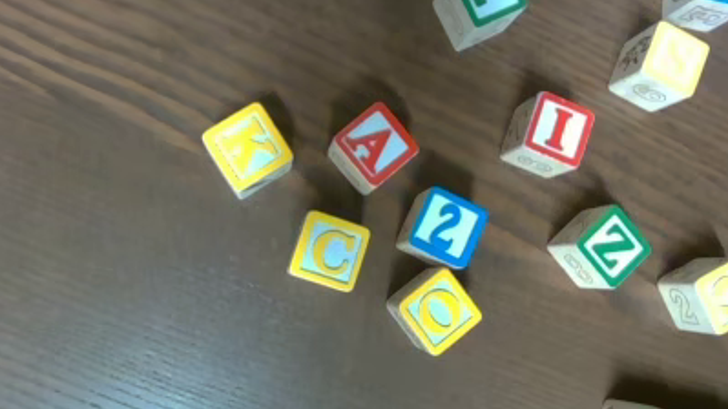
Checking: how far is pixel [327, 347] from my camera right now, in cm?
about 28.6cm
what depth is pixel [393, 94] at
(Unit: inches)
about 12.1in
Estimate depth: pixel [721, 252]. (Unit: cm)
about 32.7cm
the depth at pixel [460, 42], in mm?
about 305mm
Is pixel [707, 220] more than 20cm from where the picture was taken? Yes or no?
yes
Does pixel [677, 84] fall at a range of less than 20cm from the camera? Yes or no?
no
